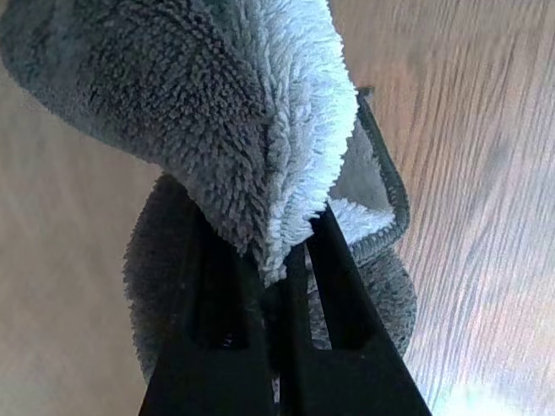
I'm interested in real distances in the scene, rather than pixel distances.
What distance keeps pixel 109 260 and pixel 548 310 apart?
0.377m

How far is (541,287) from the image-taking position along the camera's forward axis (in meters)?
0.461

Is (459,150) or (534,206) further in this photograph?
(534,206)

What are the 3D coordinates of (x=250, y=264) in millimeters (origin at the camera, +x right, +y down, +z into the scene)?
(-5, 10, 100)

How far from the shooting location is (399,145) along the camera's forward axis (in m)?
0.324

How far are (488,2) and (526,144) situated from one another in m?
0.106

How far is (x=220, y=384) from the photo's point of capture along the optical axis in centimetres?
7.8

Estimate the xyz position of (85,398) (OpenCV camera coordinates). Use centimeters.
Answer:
(-11.6, 11.6, 32.0)

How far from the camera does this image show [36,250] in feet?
0.847

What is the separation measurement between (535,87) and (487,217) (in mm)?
90

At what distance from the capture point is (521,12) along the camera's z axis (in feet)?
1.025

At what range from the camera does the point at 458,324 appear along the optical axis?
0.441 metres

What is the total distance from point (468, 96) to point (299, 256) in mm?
257

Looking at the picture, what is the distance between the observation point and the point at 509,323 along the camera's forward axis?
46.9 centimetres

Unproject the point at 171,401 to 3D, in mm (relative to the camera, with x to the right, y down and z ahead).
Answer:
(-15, 27, 75)

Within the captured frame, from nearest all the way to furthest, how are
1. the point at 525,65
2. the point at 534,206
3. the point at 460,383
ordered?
the point at 525,65 < the point at 534,206 < the point at 460,383

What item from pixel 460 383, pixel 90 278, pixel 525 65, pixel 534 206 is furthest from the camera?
pixel 460 383

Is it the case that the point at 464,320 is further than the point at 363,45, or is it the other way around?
the point at 464,320

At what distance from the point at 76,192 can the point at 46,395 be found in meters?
0.134

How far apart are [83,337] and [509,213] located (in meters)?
0.293

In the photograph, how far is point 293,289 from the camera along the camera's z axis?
96 mm

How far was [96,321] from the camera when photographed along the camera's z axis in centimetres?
29.5
